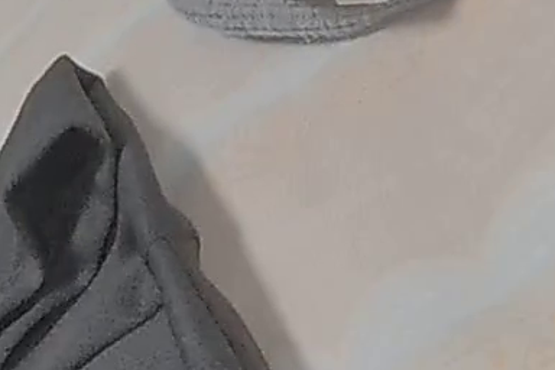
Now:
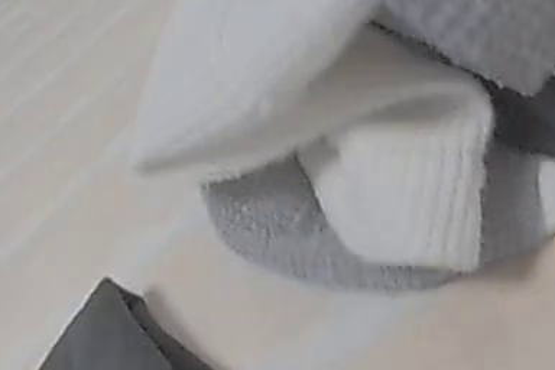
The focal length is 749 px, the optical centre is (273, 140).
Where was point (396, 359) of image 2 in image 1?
[326, 95]
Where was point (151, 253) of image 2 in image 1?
[114, 42]
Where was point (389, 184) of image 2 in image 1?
out of view
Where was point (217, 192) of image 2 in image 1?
out of view
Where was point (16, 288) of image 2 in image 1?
out of view
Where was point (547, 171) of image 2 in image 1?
out of view
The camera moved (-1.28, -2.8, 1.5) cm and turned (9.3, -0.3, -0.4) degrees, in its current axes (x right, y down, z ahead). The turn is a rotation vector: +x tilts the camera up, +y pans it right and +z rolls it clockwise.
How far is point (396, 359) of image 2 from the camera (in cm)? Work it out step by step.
Same point in image 1: (326, 95)
Lens distortion: small
Without the rotation = (326, 95) rotated by (-9.3, 0.3, 0.4) degrees = (330, 217)
Disparity in y = 217 - 359 = -142 px
Pixels from centre = 217 - 140 = 77 px
Depth = (focal length * move down - pixels from centre * move ahead) / disparity = (749 * (-2.8) - 77 * 1.5) / (-142) = (-2097.2 - 115.5) / (-142) = -2212.7 / (-142) = 15.6 cm
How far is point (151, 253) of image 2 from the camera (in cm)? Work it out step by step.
Same point in image 1: (114, 42)
Lens distortion: small
Without the rotation = (114, 42) rotated by (-9.3, 0.3, 0.4) degrees = (120, 163)
Disparity in y = 163 - 253 = -90 px
Pixels from centre = 163 - 140 = 23 px
Depth = (focal length * move down - pixels from centre * move ahead) / disparity = (749 * (-2.8) - 23 * 1.5) / (-90) = (-2097.2 - 34.5) / (-90) = -2131.7 / (-90) = 23.7 cm
